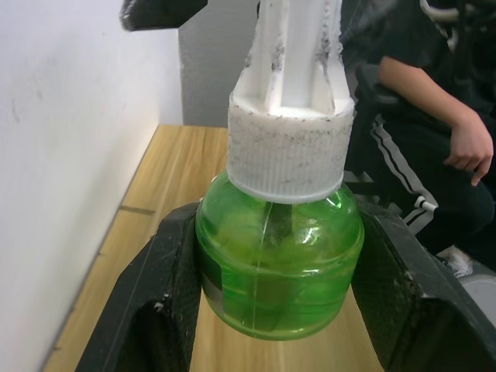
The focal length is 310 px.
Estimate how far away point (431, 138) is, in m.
0.775
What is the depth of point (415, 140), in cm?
79.7
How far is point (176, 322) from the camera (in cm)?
6.0
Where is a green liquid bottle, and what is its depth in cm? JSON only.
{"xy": [280, 261], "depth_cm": 6.5}
